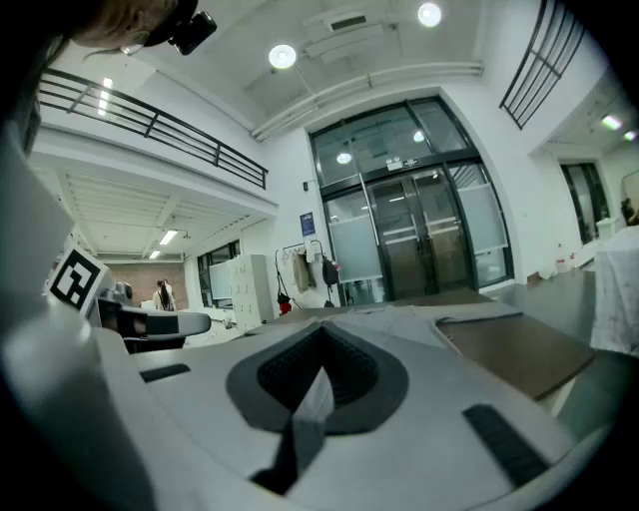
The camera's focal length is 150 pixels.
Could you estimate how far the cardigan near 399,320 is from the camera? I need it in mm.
547 mm
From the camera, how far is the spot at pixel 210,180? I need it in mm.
1873 mm
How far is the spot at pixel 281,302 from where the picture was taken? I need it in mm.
2798 mm
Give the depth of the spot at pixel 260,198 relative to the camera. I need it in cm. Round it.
282 cm
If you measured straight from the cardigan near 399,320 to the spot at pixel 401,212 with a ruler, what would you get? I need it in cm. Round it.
251 cm
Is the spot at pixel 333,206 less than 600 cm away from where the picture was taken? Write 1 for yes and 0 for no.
1
